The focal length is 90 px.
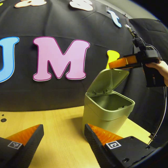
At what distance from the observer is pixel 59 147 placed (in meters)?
0.303

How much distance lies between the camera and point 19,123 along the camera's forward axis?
1.261 ft

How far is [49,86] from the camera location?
496 millimetres

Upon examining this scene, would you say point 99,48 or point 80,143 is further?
point 99,48

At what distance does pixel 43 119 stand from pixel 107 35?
0.868 metres

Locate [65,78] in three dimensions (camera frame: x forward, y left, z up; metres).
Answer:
(0.521, 0.115, 0.040)

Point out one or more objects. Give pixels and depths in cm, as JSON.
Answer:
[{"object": "bin", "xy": [106, 112], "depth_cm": 26.8}]

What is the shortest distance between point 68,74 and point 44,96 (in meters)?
0.229

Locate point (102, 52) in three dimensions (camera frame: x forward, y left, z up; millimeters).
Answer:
(574, -144, 254)

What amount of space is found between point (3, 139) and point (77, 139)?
0.448m

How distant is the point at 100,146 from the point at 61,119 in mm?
537

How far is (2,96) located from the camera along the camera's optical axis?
0.354m

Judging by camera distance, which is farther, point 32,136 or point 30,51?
point 30,51

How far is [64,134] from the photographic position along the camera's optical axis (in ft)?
1.319

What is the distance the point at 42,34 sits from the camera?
1.120 feet

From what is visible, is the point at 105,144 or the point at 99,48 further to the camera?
the point at 99,48

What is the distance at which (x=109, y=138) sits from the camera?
0.290ft

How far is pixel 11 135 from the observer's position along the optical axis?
5.8cm
